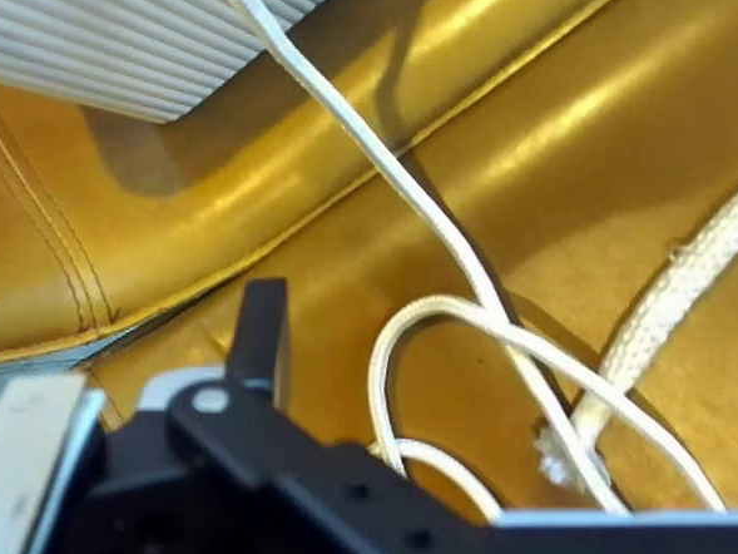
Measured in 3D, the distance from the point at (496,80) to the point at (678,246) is nine centimetres.
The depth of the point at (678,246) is thirty-three centimetres.
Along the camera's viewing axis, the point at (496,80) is thirty-five centimetres out.
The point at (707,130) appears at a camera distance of thirty-three centimetres.
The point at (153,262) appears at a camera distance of thirty-six centimetres.
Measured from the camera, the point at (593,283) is thirty-four centimetres away.
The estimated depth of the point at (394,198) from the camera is thirty-six centimetres.
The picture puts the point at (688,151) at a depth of thirty-three centimetres.
